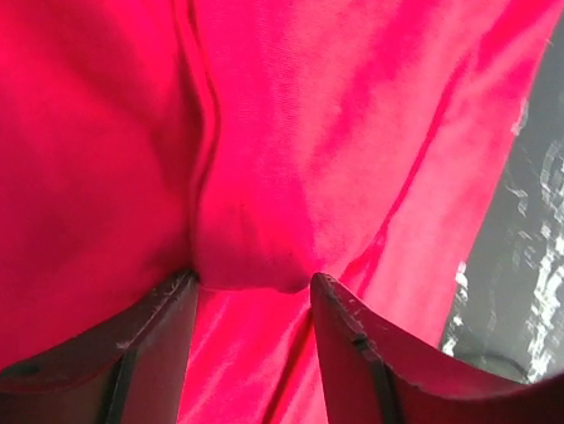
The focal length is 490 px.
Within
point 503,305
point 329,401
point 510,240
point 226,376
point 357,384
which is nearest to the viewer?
point 357,384

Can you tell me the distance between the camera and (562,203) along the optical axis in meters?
0.32

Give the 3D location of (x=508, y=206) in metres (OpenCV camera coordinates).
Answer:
(0.121, -0.003, 0.269)

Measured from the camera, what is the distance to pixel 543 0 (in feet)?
0.62

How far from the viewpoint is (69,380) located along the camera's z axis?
63 mm

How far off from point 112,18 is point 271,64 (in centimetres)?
4.2

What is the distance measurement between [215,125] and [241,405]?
0.10 metres

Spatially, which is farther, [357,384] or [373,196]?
[373,196]

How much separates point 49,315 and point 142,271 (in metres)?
0.03

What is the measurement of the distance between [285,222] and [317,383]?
8.2cm

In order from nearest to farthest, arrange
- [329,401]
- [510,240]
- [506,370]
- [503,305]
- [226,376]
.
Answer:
[329,401], [226,376], [510,240], [503,305], [506,370]

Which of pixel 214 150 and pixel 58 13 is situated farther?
pixel 214 150

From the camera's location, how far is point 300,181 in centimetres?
14.3

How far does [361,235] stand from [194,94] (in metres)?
0.08

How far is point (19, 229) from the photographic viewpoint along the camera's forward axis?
0.352 ft

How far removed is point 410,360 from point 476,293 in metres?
0.23

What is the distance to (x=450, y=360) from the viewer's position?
3.22 inches

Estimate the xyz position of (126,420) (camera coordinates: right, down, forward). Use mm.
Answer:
(-26, 35, 79)

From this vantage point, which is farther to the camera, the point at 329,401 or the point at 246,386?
the point at 246,386

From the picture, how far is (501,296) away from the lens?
0.32 metres

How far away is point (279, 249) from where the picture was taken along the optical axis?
0.15 m

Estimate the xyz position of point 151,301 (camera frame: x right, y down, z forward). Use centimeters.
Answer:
(-3.0, 2.1, 11.1)

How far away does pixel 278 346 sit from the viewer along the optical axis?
165mm
